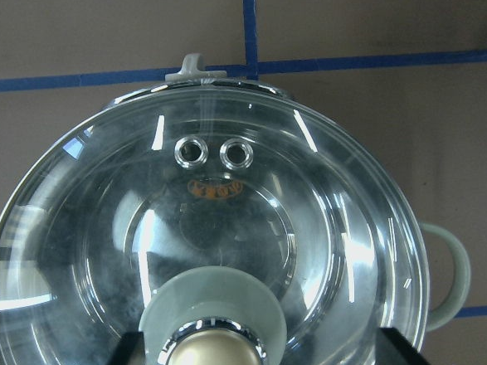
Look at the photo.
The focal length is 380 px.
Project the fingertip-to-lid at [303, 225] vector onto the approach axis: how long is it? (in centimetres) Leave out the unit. 8.2
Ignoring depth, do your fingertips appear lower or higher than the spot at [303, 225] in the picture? lower
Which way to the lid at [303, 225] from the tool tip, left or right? right
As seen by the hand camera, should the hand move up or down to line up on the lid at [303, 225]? up
